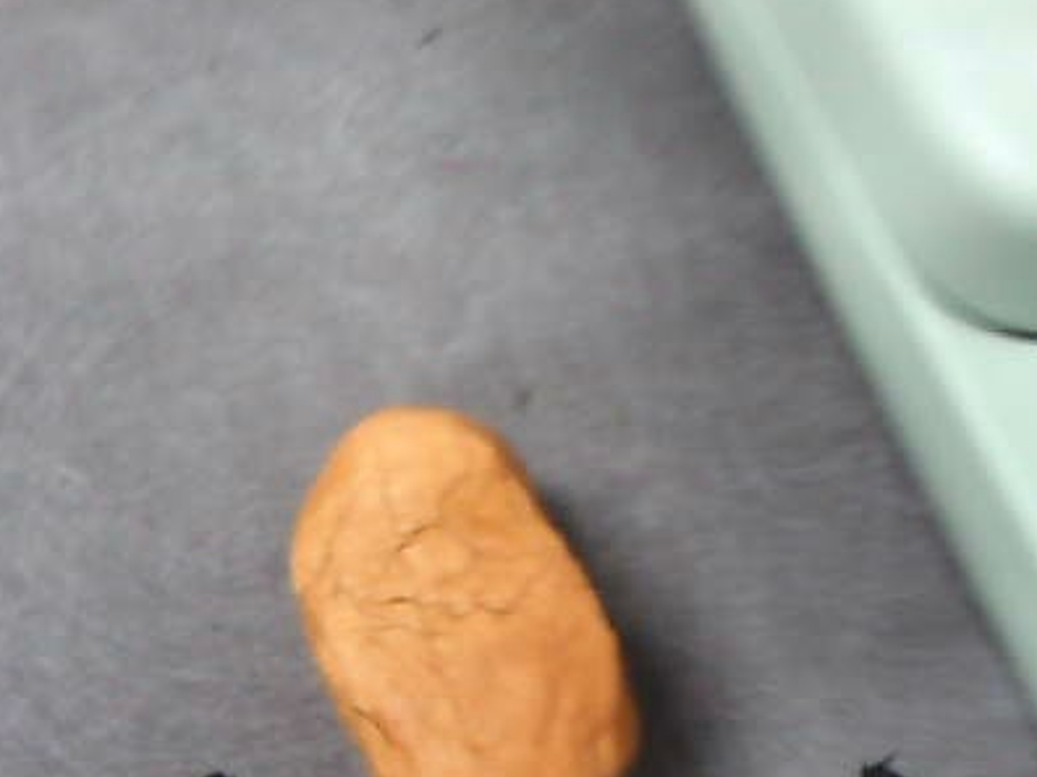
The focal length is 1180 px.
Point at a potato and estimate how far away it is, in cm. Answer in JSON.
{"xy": [464, 647], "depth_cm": 19.7}
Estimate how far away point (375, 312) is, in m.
0.28
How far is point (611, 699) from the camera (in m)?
0.20
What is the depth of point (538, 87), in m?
0.30
